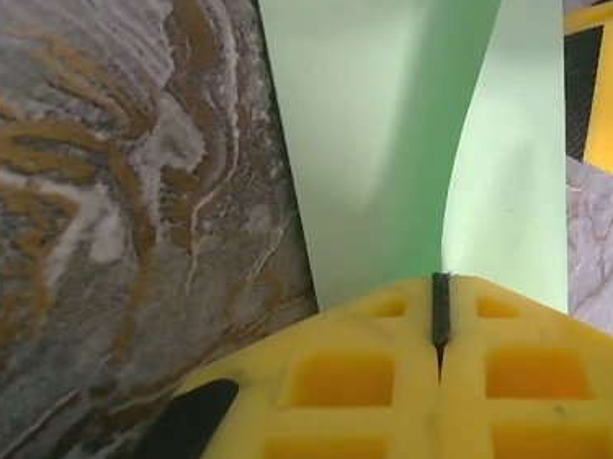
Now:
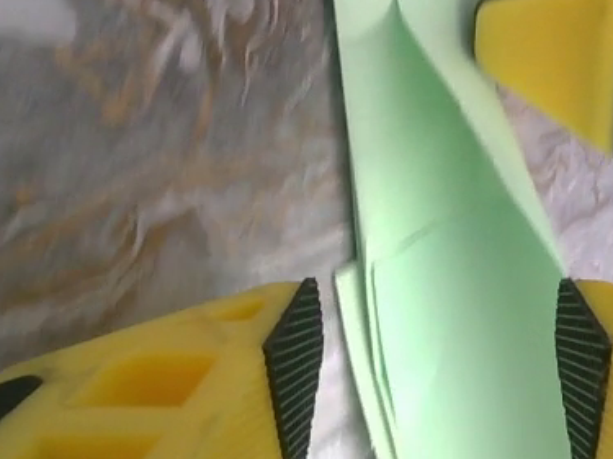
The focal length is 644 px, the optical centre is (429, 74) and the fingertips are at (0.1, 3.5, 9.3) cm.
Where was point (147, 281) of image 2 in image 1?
out of view
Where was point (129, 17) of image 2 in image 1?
[5, 214]
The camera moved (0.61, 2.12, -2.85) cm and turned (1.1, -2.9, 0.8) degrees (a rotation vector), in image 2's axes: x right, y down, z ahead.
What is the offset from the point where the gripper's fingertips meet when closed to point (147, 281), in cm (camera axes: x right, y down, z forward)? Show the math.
Match in image 1: out of view, so can't triangulate
Depth ≈ 8.7 cm
Right of the camera = (x − centre x) × depth ÷ focal length = (147 − 429) × 8.7 ÷ 644 = -3.8 cm
Down from the camera = (y − centre y) × depth ÷ focal length = (281 − 74) × 8.7 ÷ 644 = 2.8 cm
Offset = (right, down, depth) − fingertips = (-3.8, 2.8, 8.7) − (0.1, 3.5, 9.3) = (-3.9, -0.7, -0.6) cm
If I closed now, would that point be between the fingertips? maybe
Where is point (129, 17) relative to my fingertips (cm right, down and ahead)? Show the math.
Match in image 1: (5, 214)
Lens distortion: small
With the camera's turn undone = (5, 214) rotated by (-1.1, 2.9, -0.8) degrees = (51, 228)
Parallax in y = 228 − 17 = 211 px
Pixels from centre = 228 − 74 = 154 px
Depth = (focal length × move down − pixels from centre × move ahead) ÷ parallax = (644 × 2.12 − 154 × (-2.85)) ÷ 211 = (1365.28 − (-438.9)) ÷ 211 = 1804.18 ÷ 211 = 8.6 cm
Right of the camera = (x − centre x) × depth ÷ focal length = (129 − 429) × 8.6 ÷ 644 = -4.0 cm
Down from the camera = (y − centre y) × depth ÷ focal length = (17 − 74) × 8.6 ÷ 644 = -0.8 cm
Offset = (right, down, depth) − fingertips = (-4.0, -0.8, 8.6) − (0.1, 3.5, 9.3) = (-4.1, -4.3, -0.7) cm
If I closed now, would that point be between the fingertips? no
